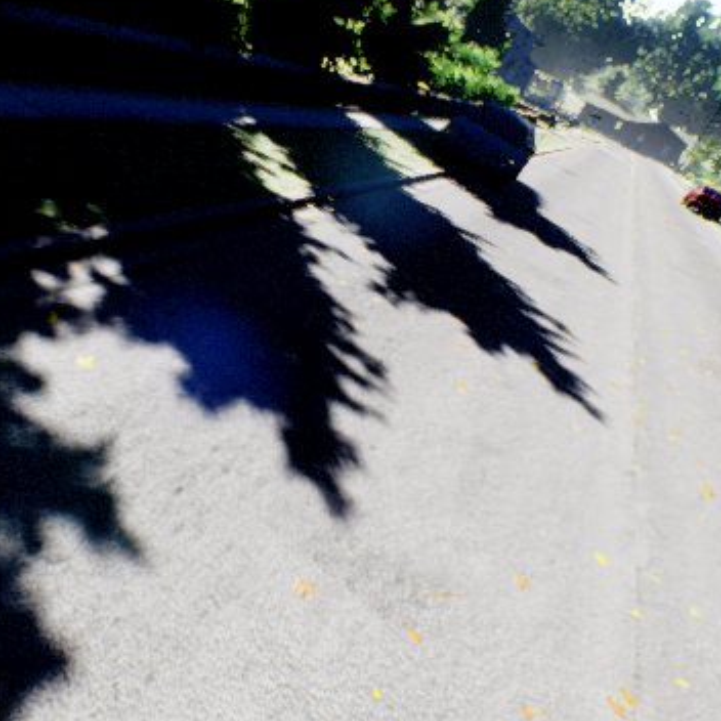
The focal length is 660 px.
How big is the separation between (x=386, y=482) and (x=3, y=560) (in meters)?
2.24

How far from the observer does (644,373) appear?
8.45m

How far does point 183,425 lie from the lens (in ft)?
12.3

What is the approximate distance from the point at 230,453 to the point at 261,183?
190 inches

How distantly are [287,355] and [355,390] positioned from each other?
1.85ft

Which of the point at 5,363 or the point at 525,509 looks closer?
the point at 5,363

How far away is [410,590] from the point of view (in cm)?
358

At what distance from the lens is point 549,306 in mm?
9145

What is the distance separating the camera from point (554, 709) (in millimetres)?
3409

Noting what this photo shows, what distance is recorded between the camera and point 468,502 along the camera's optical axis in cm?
445

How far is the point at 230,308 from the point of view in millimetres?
5111

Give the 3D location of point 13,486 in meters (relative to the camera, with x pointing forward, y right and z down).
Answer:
(2.90, -1.55, 0.55)

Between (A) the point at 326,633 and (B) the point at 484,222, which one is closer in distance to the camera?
(A) the point at 326,633

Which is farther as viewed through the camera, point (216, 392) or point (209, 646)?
point (216, 392)

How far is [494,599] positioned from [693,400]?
5699mm

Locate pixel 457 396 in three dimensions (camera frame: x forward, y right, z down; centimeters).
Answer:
(563, 79, 27)

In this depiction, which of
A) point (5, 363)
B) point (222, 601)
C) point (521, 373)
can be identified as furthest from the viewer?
point (521, 373)

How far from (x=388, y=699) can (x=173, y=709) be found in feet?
3.07

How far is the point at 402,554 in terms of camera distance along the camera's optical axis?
377cm

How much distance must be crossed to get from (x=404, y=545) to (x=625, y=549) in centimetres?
189

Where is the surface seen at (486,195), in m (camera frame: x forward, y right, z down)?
(14.49, 2.79, -3.70)

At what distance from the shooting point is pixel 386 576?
3.58 m

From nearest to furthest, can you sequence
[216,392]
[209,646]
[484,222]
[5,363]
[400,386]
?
1. [209,646]
2. [5,363]
3. [216,392]
4. [400,386]
5. [484,222]
